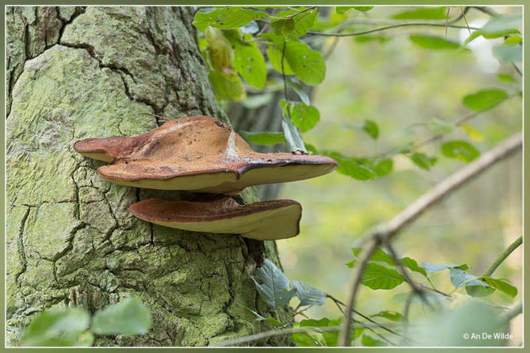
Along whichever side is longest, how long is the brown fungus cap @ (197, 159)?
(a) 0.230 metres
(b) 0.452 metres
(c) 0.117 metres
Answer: (a)
